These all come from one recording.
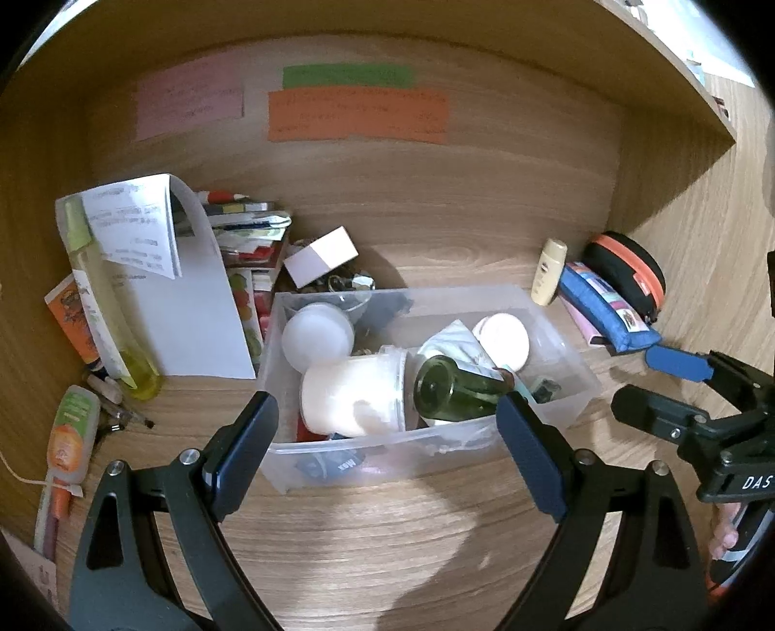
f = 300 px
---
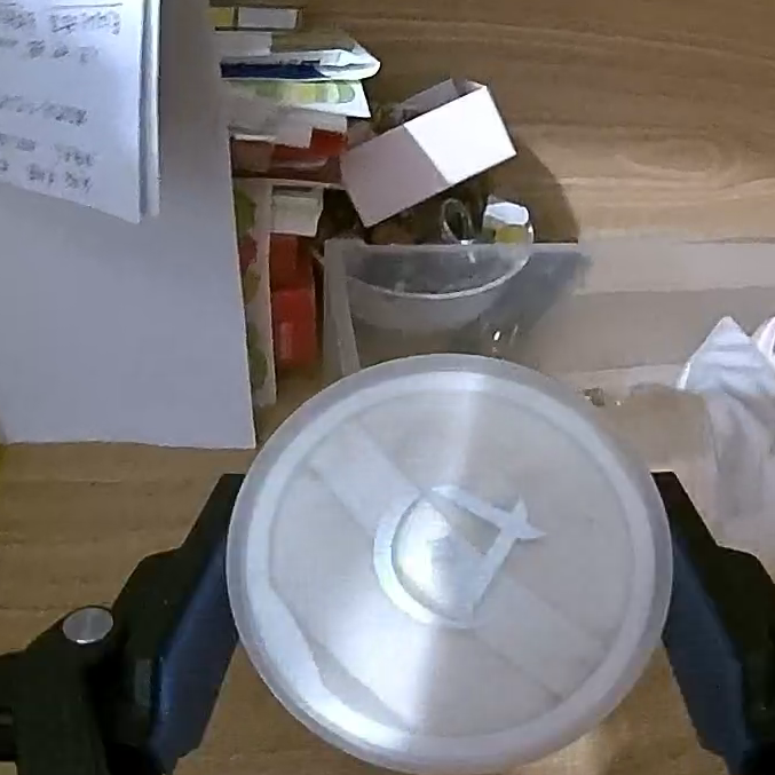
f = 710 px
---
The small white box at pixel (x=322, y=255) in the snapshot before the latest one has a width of 3.5 centimetres.
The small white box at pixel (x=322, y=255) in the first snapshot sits 28.7 centimetres from the camera.
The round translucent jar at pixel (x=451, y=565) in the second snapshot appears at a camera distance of 9.1 centimetres.
